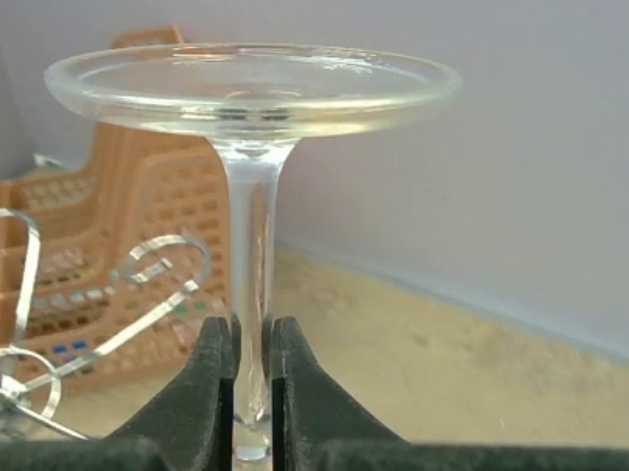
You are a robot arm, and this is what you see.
Input: nearer the camera? pixel (284, 190) or pixel (13, 143)
Output: Closer: pixel (284, 190)
Input: the camera and pixel (245, 31) more than 160 centimetres apart?
Output: No
Input: Pixel (139, 196) or pixel (299, 437), farther from camera?
Output: I'd go with pixel (139, 196).
